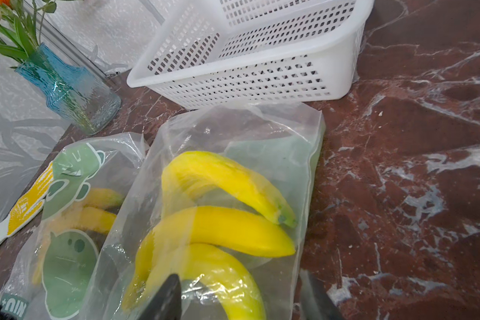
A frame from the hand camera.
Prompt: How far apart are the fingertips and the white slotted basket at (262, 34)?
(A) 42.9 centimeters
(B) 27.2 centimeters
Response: A

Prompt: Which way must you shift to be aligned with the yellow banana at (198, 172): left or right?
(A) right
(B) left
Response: B

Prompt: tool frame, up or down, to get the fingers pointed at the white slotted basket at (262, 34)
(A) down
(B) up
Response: B

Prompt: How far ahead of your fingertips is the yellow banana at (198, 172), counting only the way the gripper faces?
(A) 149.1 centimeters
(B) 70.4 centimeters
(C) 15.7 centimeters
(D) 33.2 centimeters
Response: C

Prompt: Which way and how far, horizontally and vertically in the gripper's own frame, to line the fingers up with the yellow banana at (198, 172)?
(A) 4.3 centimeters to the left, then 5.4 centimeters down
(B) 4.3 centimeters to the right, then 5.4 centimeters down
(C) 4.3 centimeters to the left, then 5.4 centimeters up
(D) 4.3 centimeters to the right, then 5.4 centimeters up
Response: A

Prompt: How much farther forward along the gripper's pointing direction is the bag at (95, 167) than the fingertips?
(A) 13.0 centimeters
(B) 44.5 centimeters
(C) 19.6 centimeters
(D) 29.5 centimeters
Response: D

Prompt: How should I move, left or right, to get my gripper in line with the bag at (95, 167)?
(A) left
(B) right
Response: A

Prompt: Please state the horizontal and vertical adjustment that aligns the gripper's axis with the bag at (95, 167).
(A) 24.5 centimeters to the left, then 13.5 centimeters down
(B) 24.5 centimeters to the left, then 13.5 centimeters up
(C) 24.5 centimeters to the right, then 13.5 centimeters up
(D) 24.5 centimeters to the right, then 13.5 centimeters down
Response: A

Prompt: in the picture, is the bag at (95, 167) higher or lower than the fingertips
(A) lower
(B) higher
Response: B

